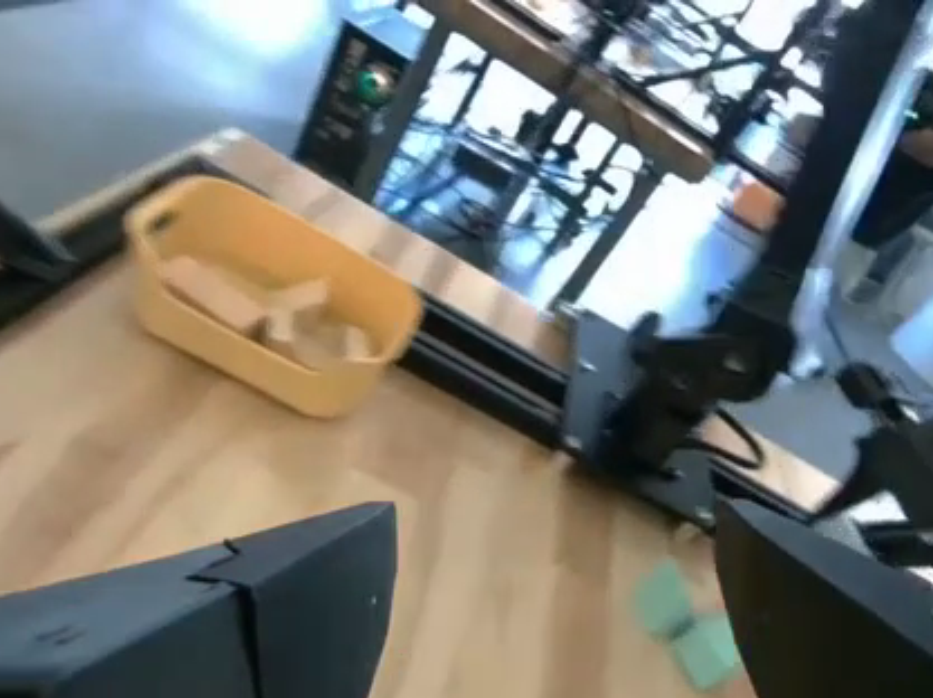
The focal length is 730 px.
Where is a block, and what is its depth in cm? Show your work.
Position in the image: (703, 647)
Opposite edges: (693, 623), (722, 681)
Size in the image = sqrt((722 - 693)^2 + (681 - 623)^2) = 65 px
Actual size ≈ 3.5 cm
Distance from the camera = focal length * actual size / size in the image = 730 * 3.5 / 65 = 39.3 cm
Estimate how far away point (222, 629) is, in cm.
6.1
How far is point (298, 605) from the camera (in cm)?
7.2
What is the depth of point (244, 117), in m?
2.428
